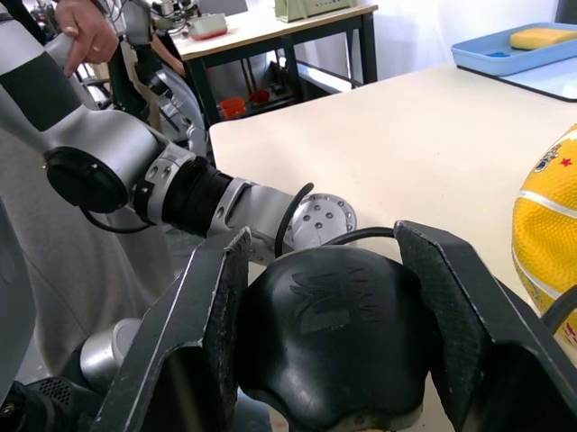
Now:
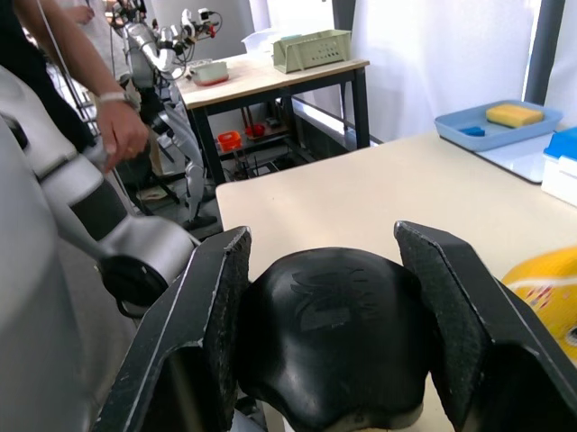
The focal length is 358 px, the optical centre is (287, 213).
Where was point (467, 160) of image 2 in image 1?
[489, 86]
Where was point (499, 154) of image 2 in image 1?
[525, 77]
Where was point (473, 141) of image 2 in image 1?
[496, 64]
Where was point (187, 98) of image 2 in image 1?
[183, 51]
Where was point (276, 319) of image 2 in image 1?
on the gripper
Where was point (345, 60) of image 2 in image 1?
[352, 7]
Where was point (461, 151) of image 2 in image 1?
[481, 78]
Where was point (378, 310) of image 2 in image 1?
on the gripper
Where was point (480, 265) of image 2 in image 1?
on the gripper
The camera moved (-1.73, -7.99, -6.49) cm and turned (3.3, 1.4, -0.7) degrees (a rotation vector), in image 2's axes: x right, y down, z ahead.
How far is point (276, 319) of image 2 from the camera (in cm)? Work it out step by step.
Same point in image 1: it moves with the camera, so can't triangulate
Depth by eye ≈ 7.2 cm
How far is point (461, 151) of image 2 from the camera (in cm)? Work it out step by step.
Same point in image 1: (481, 78)
Lens distortion: small
With the camera's turn undone = (481, 78) rotated by (-3.3, -1.4, 0.7) degrees = (468, 105)
Parallax in y = 105 - 151 = -46 px
Pixels from centre = 105 - 213 = -108 px
Depth = (focal length × move down - pixels from centre × move ahead) / parallax = (358 × (-7.99) - (-108) × (-6.49)) / (-46) = (-2860.42 - 700.92) / (-46) = -3561.34 / (-46) = 77.4 cm
